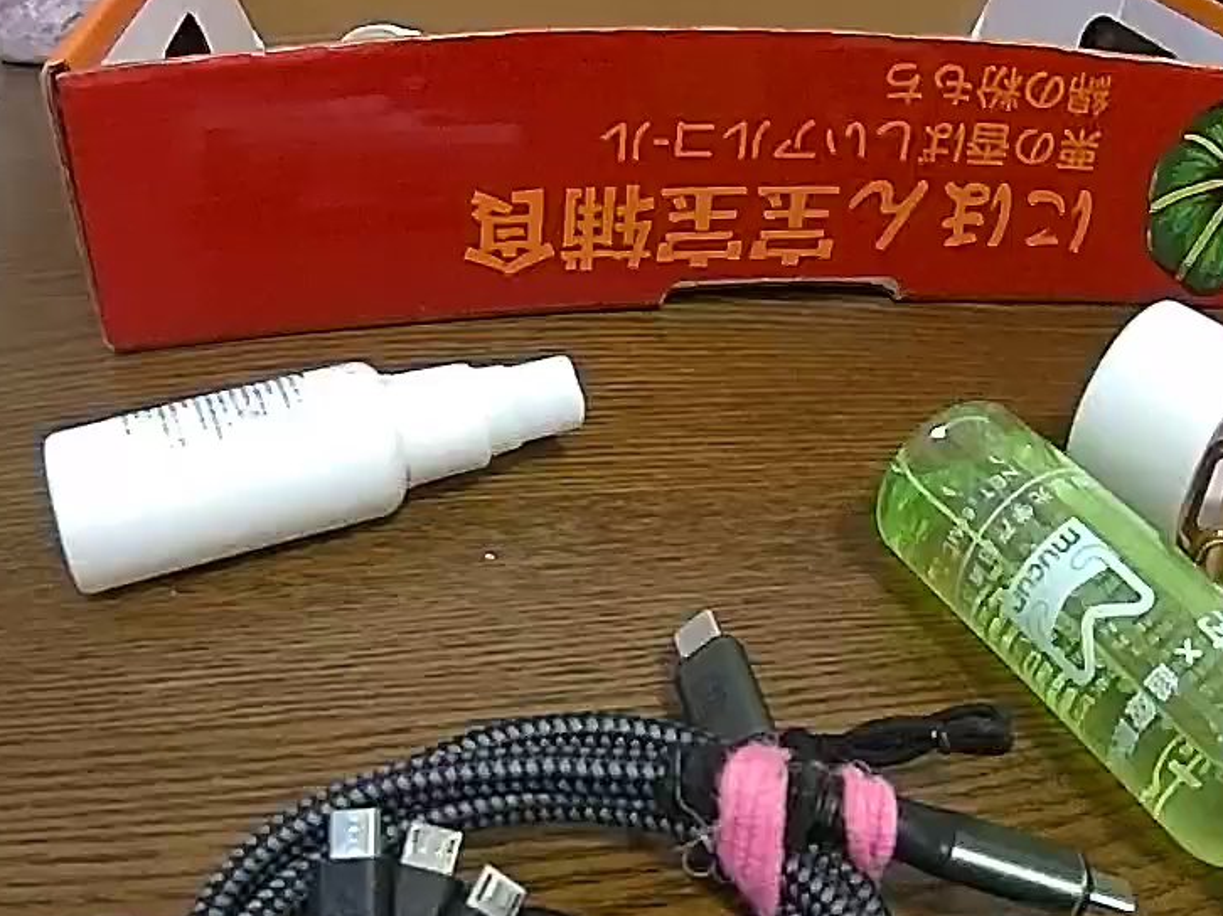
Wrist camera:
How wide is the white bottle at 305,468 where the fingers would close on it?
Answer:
0.029 meters
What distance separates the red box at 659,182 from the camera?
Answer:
0.267 meters
